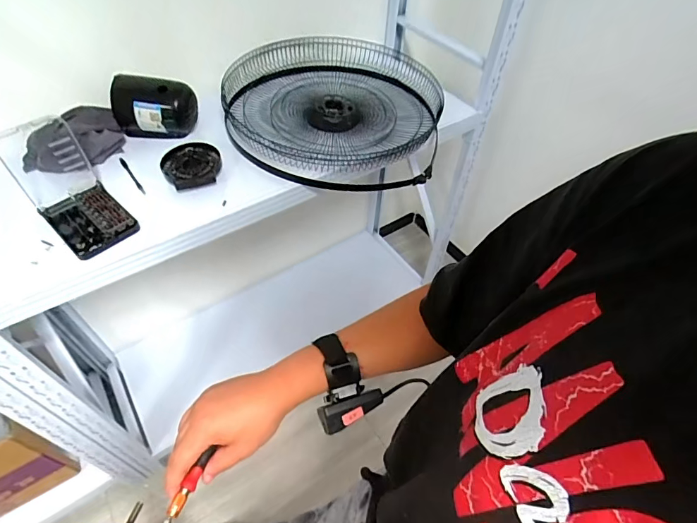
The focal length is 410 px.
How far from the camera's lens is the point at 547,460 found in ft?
0.745

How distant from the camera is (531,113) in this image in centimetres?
125.0

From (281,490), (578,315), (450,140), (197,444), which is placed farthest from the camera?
(281,490)

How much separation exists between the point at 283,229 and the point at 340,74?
69.8 cm

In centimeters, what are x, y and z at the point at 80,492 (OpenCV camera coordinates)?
(-78.2, 67.4, 120.6)

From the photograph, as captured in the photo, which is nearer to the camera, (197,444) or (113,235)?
(197,444)

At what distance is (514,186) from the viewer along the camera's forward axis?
1408 mm

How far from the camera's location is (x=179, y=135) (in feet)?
2.955

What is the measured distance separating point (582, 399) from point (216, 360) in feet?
5.206

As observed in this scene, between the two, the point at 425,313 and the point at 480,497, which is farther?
the point at 425,313

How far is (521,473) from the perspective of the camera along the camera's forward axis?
0.778ft

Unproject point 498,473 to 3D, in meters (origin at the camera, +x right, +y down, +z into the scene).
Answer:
(0.092, 0.130, 0.250)

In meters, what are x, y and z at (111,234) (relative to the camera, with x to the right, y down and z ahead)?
(-0.409, -0.046, 0.709)

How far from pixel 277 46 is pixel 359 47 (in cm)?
20.8

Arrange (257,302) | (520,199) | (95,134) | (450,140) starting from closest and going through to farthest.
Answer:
(95,134) → (450,140) → (520,199) → (257,302)

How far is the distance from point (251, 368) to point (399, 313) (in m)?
1.398

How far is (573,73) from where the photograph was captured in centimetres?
128.4

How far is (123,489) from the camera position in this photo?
4.082ft

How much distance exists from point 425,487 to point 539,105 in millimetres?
1250

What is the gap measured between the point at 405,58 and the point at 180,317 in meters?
1.159

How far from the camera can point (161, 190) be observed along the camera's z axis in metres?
0.800

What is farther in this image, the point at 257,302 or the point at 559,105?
the point at 257,302

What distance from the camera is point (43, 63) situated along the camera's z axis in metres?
1.003
